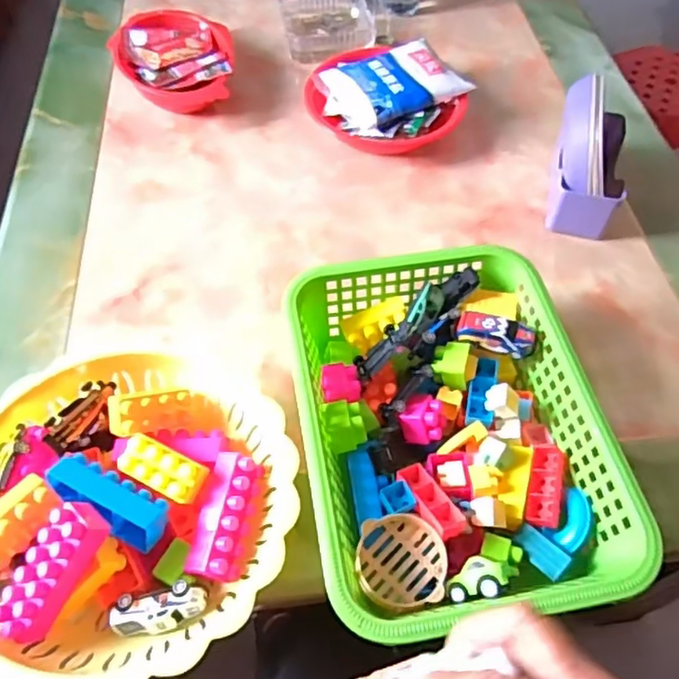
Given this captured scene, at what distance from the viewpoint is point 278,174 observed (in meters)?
0.711

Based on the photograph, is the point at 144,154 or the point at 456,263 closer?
the point at 456,263

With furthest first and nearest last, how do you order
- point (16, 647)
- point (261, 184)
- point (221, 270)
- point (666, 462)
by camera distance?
point (261, 184) → point (221, 270) → point (666, 462) → point (16, 647)

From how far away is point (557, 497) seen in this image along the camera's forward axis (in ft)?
1.515

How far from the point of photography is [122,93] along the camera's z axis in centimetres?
79.6

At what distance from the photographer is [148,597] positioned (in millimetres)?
416

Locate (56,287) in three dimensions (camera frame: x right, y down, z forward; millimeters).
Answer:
(-283, -52, 616)

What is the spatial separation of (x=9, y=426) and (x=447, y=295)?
365 millimetres

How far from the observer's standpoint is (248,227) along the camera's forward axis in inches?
26.14

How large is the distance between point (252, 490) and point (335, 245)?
0.282m

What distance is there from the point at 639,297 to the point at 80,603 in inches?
22.30

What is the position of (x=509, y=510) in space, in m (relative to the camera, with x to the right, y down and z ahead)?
(0.126, 0.127, 0.456)

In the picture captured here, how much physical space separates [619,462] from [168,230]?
0.489m

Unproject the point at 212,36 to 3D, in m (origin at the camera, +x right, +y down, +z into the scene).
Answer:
(-0.166, -0.397, 0.808)

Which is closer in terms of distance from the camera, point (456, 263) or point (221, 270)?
point (456, 263)

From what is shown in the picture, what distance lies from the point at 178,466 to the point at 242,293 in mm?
220

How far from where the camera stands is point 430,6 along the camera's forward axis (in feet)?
3.022

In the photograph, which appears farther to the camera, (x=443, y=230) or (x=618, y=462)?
(x=443, y=230)

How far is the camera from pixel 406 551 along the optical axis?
1.441 ft

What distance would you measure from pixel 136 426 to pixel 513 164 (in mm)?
512

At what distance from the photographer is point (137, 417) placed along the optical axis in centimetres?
47.1

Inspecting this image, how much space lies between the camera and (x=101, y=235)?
65.4 cm

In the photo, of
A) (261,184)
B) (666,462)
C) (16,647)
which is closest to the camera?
(16,647)
